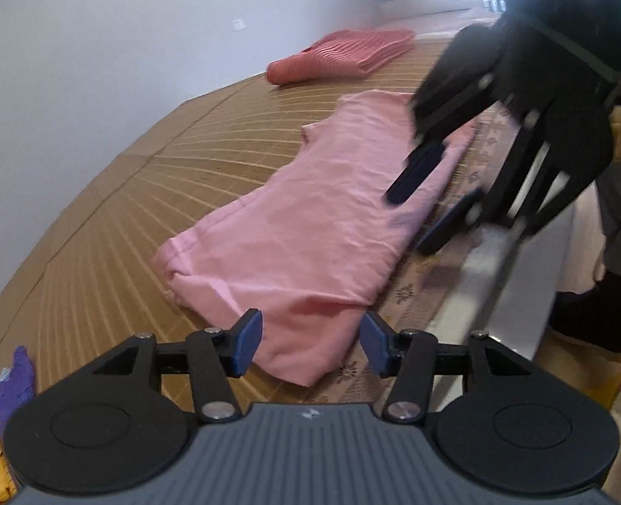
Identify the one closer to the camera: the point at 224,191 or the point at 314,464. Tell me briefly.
I'd say the point at 314,464.
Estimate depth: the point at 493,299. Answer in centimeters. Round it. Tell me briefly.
About 19 cm.
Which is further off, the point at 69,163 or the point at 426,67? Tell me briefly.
The point at 69,163, it's more distant.
